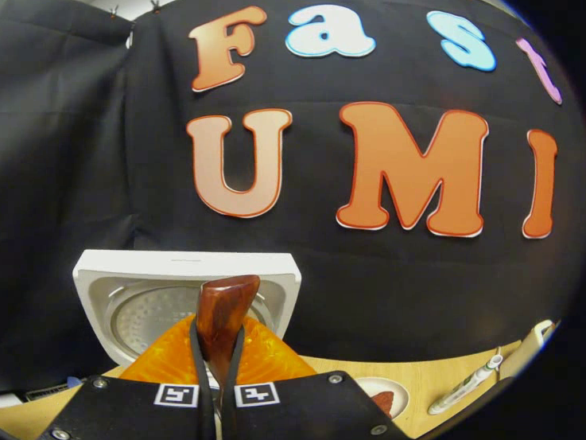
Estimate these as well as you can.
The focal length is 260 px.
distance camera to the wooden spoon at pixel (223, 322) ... 103 millimetres
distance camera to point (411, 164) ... 524 millimetres
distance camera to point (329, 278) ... 618 millimetres
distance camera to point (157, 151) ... 720 millimetres
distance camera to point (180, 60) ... 627 millimetres
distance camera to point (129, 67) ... 663 millimetres
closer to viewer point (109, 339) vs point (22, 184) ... Point (109, 339)
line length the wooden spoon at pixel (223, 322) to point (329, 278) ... 540 millimetres
